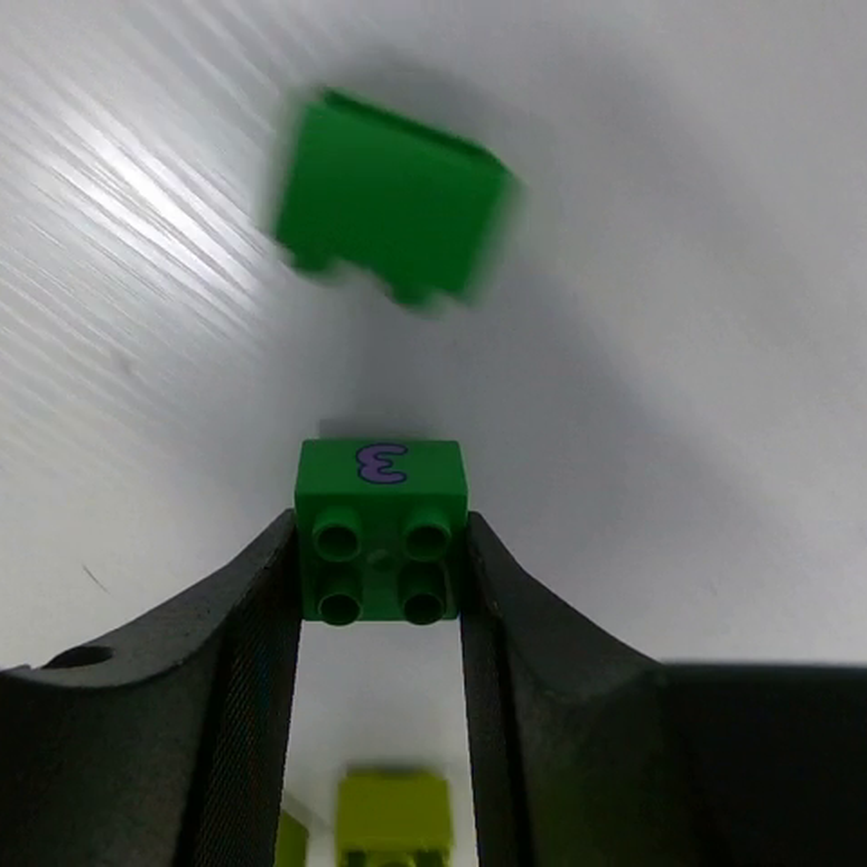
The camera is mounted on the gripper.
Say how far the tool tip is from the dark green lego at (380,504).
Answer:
22 millimetres.
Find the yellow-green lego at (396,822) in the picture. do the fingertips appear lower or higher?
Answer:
Higher.
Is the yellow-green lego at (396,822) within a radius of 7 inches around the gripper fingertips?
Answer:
Yes.
